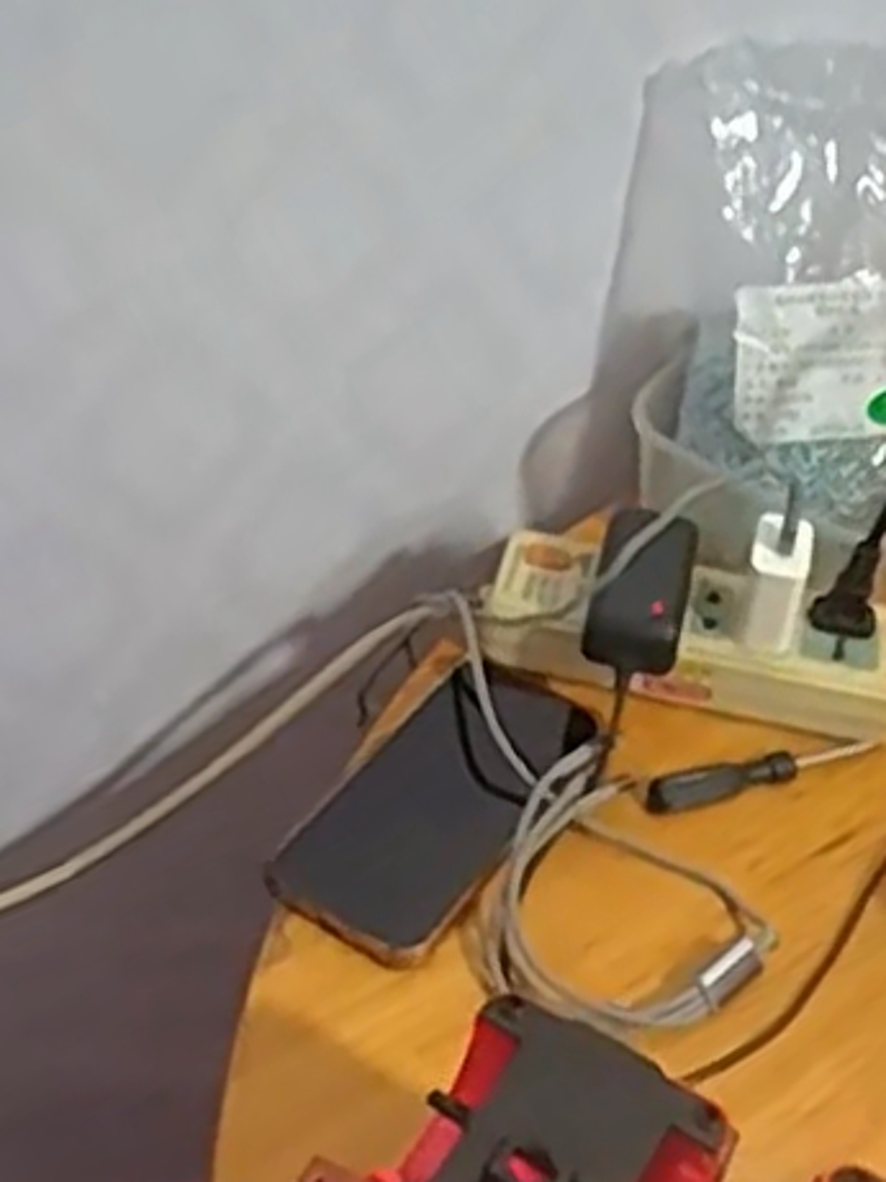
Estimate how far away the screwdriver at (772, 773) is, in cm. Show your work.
Edges: (644, 793), (879, 746)
Physical size across the view ≈ 10.1 cm
Size in pixels = √((879 − 644)² + (793 − 746)²) = 240 px
Focal length ≈ 1630 px
Depth = focal length × physical size / size in pixels = 1630 × 10.1 / 240 = 68.6 cm
